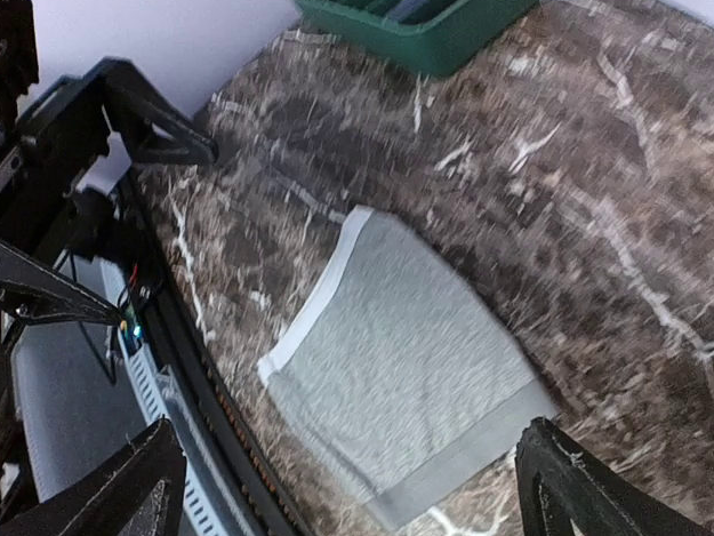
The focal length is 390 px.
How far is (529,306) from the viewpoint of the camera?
28.3cm

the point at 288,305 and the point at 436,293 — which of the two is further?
the point at 288,305

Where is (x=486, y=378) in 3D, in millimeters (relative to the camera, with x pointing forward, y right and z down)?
(265, 93, 80)

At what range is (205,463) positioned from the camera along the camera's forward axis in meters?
0.342

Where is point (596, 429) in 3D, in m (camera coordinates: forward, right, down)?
(0.230, 0.174, 0.116)

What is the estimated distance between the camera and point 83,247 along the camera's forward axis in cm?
39.8

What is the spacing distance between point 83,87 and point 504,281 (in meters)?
0.313

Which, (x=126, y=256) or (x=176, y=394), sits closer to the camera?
(x=176, y=394)

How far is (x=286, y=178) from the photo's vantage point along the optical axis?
435 millimetres

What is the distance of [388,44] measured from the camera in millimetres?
384

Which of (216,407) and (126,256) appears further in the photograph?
(126,256)

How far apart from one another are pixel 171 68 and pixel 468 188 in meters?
0.537

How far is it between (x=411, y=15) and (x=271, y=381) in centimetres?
41.1

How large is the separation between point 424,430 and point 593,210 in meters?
0.225

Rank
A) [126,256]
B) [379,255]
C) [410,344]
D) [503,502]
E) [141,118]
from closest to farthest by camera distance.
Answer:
[141,118]
[503,502]
[410,344]
[379,255]
[126,256]

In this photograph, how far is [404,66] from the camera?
417mm

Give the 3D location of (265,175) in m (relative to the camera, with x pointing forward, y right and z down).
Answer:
(0.453, -0.109, -0.111)

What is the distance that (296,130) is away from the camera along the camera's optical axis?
0.460m

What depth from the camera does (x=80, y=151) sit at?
0.558ft

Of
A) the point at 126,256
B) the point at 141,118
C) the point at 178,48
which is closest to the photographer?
the point at 141,118

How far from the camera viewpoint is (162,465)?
0.081 meters

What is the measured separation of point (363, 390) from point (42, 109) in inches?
11.71
